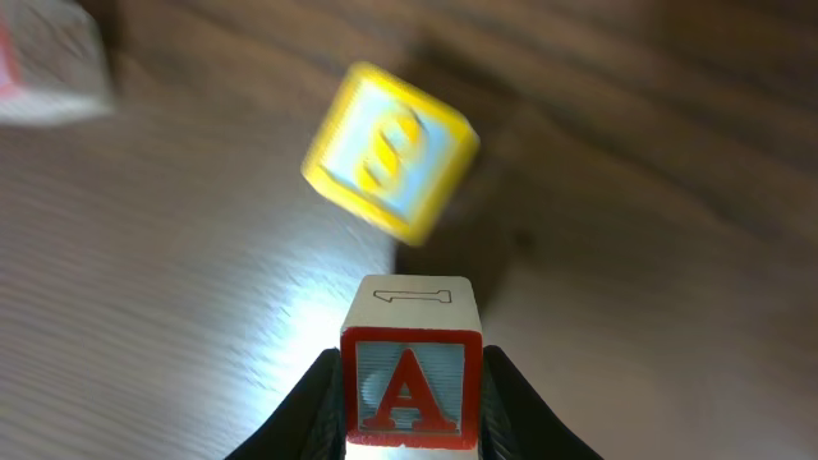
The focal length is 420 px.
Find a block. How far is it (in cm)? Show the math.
Position in the image: (410, 332)
Opposite edges: (342, 358), (481, 364)
Span in pixels = √((481 − 342)² + (364 − 358)²) = 139 px
Real span ≈ 2.9 cm
Distance from the camera = focal length × real span ÷ span in pixels = 420 × 2.9 ÷ 139 = 8.8 cm
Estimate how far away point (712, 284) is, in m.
0.118
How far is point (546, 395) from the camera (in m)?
0.129
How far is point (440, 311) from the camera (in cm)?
9.7
